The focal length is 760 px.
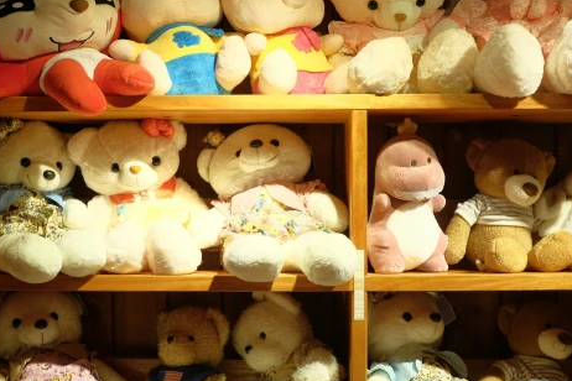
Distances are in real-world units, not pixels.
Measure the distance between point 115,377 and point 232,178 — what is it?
1.72ft

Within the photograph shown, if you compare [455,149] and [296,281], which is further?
[455,149]

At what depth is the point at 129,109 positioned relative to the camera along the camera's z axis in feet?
4.89

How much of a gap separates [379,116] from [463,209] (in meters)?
0.27

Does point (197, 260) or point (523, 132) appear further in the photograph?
point (523, 132)

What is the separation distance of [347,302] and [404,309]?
0.41 feet

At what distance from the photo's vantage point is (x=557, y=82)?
1515mm

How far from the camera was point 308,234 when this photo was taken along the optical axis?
149cm

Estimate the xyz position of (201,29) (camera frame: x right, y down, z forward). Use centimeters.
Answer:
(-18, -34, 164)

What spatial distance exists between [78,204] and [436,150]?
83 cm

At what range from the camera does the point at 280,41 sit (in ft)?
5.36

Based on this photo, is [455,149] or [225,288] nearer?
[225,288]

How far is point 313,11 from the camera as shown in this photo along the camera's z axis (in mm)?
1665

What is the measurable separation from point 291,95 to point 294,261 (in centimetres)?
33

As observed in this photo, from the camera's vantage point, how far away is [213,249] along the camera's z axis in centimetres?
171

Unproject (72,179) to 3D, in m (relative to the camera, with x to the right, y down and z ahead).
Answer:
(-0.50, -0.02, 1.77)

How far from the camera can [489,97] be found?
1508 millimetres

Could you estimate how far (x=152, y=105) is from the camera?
58.7 inches

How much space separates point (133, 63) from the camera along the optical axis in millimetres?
1466

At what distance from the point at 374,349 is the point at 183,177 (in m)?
0.60

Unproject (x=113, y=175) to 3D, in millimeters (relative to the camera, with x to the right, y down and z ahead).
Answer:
(-367, -33, 1604)
